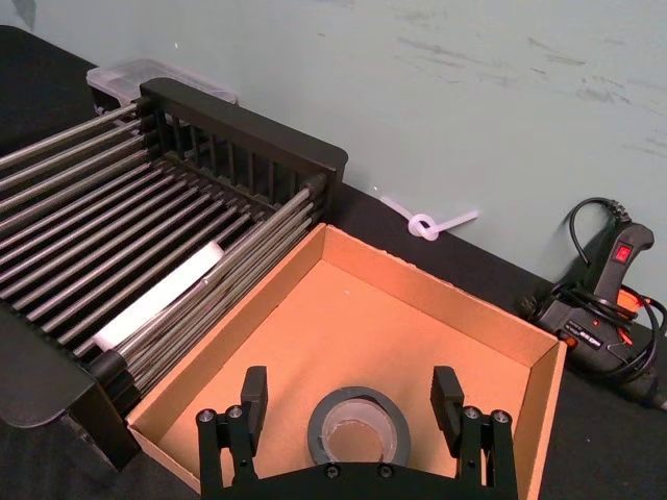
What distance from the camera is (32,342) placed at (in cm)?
18.6

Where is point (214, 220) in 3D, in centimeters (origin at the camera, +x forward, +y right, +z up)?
(37.0, -11.0, 3.3)

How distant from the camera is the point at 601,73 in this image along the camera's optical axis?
266 mm

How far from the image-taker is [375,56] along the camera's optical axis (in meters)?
0.35

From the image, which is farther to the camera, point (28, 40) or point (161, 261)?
point (28, 40)

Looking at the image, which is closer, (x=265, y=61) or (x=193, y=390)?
(x=193, y=390)

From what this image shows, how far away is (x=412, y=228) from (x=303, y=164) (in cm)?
13.1

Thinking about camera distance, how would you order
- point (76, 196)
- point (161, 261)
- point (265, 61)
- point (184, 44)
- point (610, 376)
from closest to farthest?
point (610, 376)
point (161, 261)
point (76, 196)
point (265, 61)
point (184, 44)

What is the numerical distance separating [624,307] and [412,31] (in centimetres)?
26.2

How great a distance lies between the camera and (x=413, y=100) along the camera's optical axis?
35.2 cm

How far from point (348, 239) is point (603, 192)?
0.20 m

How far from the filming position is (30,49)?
0.61m

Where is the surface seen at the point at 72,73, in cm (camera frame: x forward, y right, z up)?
(57.2, -37.1, 25.8)

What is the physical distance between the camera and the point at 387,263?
0.32 metres

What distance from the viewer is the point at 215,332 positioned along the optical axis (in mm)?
253

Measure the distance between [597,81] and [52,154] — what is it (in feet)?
1.36

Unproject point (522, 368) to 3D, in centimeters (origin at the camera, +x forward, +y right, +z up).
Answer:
(30.6, 14.0, -8.4)

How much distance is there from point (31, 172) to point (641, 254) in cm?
47.7

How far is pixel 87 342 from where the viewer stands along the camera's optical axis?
0.882ft

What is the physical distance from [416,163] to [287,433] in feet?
0.85

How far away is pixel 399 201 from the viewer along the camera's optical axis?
1.383ft

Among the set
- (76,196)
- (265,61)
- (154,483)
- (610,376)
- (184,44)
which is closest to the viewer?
(154,483)

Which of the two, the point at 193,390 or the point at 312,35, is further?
the point at 312,35
